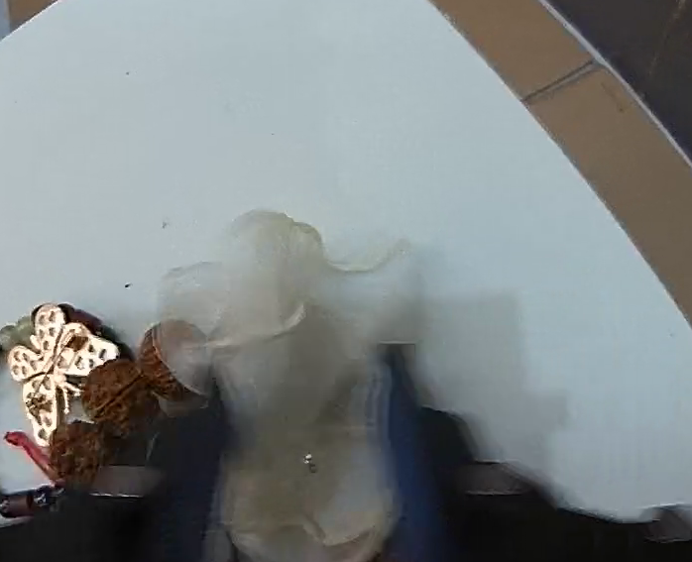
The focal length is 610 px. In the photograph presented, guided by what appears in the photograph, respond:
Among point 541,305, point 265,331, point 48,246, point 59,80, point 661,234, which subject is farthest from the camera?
point 661,234

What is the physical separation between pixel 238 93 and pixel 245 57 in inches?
0.54

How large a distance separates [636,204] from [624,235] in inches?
20.13

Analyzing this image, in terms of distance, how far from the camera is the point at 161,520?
7.9 centimetres

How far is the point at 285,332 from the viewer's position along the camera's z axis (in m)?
0.118

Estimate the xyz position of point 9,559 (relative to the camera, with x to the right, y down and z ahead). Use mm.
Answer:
(-44, 39, 67)

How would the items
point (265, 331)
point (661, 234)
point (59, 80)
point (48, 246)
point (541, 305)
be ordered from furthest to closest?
1. point (661, 234)
2. point (59, 80)
3. point (48, 246)
4. point (541, 305)
5. point (265, 331)

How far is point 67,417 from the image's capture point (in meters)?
0.156

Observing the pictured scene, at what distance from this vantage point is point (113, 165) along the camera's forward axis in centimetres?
17.9

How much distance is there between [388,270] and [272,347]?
0.139ft

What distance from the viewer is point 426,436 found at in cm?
9.6

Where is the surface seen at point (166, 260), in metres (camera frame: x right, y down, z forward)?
(-0.050, -0.005, 0.166)

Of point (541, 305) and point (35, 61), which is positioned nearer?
point (541, 305)

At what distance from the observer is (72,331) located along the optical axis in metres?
0.156

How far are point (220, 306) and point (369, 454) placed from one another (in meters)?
0.042

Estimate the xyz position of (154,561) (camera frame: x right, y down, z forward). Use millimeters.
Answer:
(-24, 38, 72)

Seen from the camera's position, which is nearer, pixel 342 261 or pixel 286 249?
pixel 286 249

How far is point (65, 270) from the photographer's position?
17.1 centimetres

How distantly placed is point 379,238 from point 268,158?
0.134 feet

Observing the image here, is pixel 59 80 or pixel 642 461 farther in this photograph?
pixel 59 80

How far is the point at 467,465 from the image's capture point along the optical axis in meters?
0.090

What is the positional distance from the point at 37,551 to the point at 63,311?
0.103 metres

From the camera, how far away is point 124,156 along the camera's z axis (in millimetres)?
179
